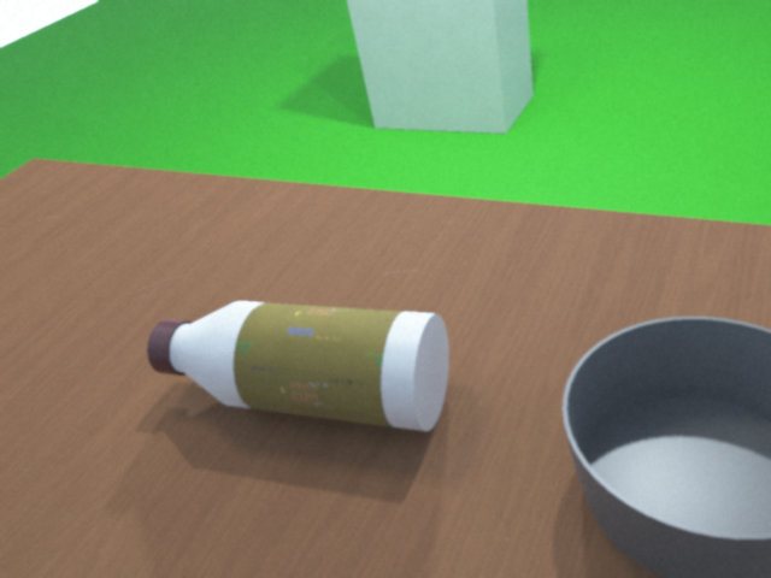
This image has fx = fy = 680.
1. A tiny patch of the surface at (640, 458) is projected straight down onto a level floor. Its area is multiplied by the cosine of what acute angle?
0 deg
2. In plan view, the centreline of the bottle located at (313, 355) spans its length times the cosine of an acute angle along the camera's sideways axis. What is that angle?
18 deg
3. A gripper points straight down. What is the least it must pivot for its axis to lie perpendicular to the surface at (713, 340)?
83 deg
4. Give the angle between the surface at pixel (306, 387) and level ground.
70 deg
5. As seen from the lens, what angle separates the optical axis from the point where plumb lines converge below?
53 deg
